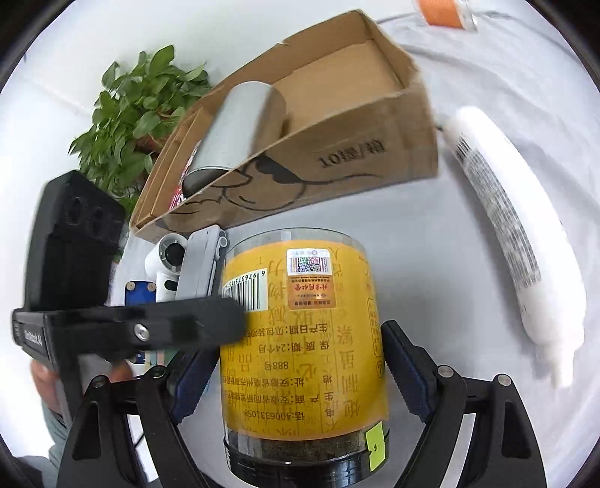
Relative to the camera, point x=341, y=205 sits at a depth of 197 millimeters.
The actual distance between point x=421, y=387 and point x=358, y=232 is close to 133 millimeters.
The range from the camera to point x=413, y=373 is 76 millimeters.
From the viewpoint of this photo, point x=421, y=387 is 67 millimeters away.
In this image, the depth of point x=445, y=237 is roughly 139 millimeters.
